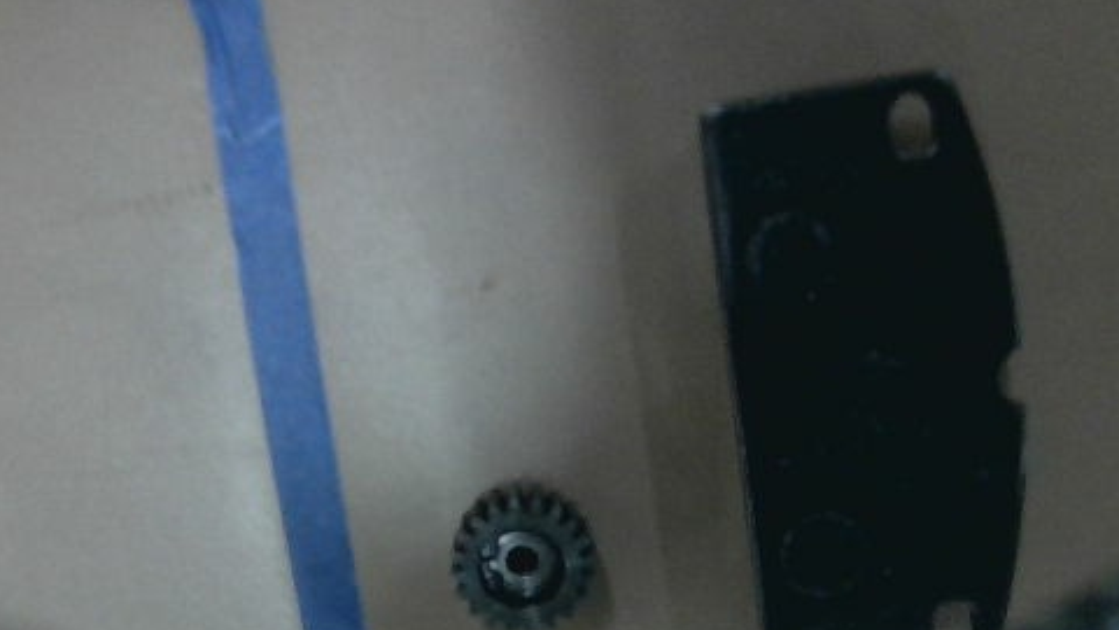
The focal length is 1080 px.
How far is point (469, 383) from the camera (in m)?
0.166
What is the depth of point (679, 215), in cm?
16.0
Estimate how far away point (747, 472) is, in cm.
16.0
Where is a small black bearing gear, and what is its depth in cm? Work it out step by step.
Position in the image: (523, 544)
Edge pixels: (524, 484), (524, 628)
Span in pixels = 628 - 484 = 144 px
Physical span ~ 2.2 cm
Distance from the camera = focal length * physical span / span in pixels = 1080 * 2.2 / 144 = 16.5 cm
